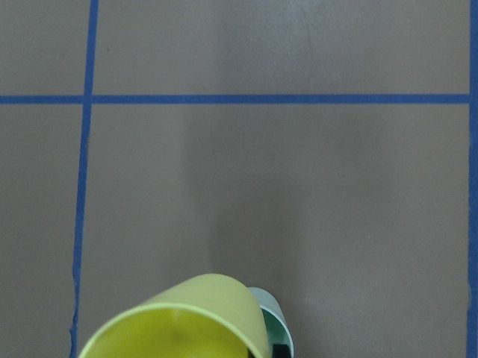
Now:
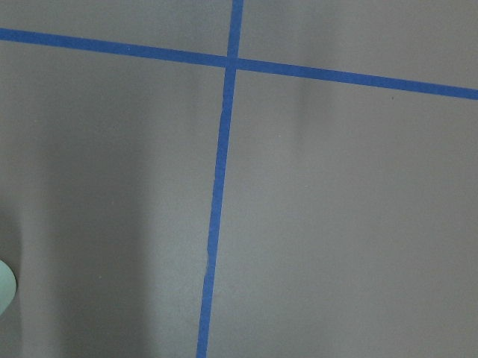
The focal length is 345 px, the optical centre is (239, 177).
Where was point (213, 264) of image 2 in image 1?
out of view
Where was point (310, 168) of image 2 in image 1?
out of view
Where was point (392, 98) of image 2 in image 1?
out of view
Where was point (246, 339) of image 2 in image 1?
out of view
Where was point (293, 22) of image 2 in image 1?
out of view
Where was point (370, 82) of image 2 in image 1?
out of view
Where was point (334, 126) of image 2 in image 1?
out of view
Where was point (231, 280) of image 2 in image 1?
out of view
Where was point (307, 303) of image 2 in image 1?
out of view
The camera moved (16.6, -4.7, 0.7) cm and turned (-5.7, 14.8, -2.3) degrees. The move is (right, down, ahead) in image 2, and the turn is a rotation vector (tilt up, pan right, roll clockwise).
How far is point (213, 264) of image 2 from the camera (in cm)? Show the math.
In image 1: out of view, so can't triangulate
Estimated depth ~ 34.5 cm
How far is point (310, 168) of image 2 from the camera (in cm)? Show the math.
In image 1: out of view, so can't triangulate
Estimated depth ~ 34.4 cm
